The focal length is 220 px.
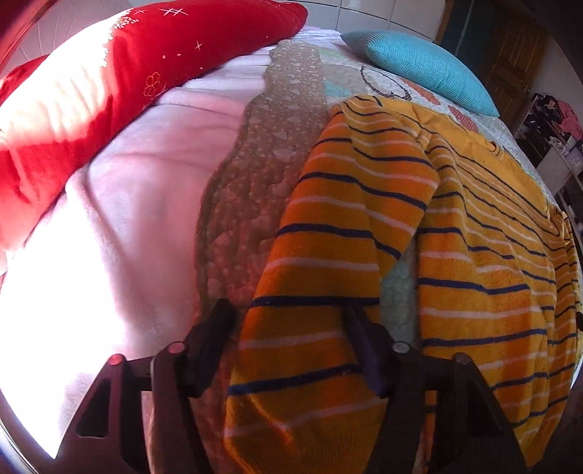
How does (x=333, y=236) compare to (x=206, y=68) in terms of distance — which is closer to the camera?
(x=333, y=236)

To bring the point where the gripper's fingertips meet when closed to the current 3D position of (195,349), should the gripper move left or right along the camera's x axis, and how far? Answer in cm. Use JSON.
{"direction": "left", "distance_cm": 3.5}

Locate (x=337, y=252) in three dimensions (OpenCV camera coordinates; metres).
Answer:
(0.025, 0.004, 0.115)

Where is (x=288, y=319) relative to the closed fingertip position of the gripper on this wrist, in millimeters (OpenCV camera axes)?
(0, -1, -32)

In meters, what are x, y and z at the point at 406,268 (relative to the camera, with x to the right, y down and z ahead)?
(0.078, 0.016, 0.133)

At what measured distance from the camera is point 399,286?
0.127 meters

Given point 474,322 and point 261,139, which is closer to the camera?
point 474,322

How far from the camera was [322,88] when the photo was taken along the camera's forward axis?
10.19 inches

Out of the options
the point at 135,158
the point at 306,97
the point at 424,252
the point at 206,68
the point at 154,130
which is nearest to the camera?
the point at 424,252

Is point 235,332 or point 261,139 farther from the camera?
point 261,139

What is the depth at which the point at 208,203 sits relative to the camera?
0.136 metres

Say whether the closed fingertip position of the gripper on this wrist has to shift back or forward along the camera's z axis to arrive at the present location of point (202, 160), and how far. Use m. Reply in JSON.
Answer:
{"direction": "forward", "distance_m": 0.033}

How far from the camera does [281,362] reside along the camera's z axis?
0.089 m

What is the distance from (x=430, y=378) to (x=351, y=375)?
0.127 ft

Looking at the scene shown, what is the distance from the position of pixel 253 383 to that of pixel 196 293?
55mm

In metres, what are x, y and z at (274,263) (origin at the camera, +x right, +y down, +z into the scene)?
(-0.007, 0.009, 0.110)

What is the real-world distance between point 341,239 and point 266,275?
0.044 meters

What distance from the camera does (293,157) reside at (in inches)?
6.61

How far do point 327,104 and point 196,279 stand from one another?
9.71 inches

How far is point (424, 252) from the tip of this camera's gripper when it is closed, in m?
0.099

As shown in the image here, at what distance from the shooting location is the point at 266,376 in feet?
0.274

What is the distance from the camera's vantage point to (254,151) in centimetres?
16.4

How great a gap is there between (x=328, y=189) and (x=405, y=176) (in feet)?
0.229

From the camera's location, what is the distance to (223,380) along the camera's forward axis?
8.8 cm

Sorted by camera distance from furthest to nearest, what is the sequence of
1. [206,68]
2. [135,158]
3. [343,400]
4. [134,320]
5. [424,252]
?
[206,68] → [135,158] → [424,252] → [134,320] → [343,400]

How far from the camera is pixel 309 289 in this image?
10.5 centimetres

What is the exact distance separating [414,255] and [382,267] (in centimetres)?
3.3
